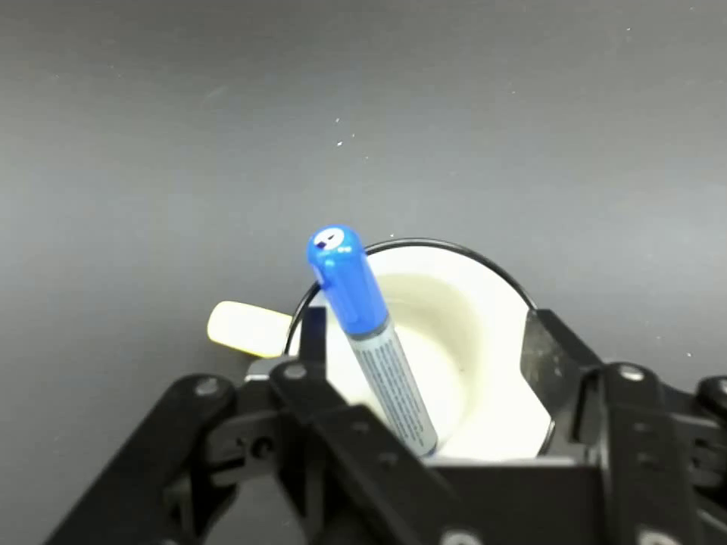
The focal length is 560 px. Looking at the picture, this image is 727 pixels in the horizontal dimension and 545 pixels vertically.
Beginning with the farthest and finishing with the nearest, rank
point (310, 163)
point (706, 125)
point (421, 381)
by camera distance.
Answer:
point (706, 125)
point (310, 163)
point (421, 381)

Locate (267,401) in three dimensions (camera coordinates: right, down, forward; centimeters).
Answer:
(-2.1, 2.8, 11.9)

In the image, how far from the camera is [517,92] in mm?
302

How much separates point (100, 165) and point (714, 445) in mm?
269

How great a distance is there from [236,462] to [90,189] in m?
0.21

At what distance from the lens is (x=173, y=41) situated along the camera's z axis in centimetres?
28.5

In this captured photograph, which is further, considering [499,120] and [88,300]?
[499,120]

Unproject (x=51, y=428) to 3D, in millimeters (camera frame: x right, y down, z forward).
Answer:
(-145, 73, 249)

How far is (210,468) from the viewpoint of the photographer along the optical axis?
10.8 centimetres

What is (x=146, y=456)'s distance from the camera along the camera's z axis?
0.303 feet

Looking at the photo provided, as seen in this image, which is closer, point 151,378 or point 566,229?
point 151,378

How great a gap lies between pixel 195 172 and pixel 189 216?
23 millimetres

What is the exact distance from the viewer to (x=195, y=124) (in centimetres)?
28.0

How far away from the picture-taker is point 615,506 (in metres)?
0.08

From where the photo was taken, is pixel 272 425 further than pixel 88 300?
No

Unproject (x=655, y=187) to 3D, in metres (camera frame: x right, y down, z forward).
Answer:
(0.153, -0.045, 0.303)

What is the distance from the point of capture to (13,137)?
0.27m

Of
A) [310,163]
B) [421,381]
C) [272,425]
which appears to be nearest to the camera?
[272,425]

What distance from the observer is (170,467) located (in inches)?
3.54

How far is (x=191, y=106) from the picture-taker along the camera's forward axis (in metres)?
0.28

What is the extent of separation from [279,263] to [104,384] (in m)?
0.10

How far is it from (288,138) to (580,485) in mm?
229

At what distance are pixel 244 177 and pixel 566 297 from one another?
174 mm
